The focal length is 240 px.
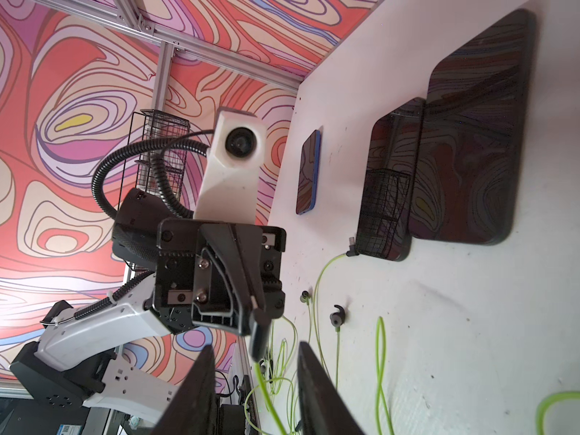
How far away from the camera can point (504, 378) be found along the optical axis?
0.161 metres

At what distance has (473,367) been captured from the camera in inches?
6.94

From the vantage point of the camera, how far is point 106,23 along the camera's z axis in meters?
0.562

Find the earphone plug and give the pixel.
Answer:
(257, 333)

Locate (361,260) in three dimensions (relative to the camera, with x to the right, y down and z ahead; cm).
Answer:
(8.1, 4.7, 30.1)

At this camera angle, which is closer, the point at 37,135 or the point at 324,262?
the point at 324,262

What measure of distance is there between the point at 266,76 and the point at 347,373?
710 millimetres

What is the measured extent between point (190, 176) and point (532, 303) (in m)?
0.710

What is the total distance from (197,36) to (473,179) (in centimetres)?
71.8

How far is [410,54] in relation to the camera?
0.295 meters

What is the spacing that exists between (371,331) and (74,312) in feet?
1.279

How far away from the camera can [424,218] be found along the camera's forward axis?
228mm

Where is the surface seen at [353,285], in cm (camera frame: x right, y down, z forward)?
(7.3, 7.6, 30.5)

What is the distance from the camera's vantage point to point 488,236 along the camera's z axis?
180mm

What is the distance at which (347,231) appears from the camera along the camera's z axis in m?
0.339

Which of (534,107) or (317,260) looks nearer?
(534,107)

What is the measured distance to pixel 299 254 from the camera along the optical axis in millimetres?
466

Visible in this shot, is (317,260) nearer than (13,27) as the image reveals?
Yes
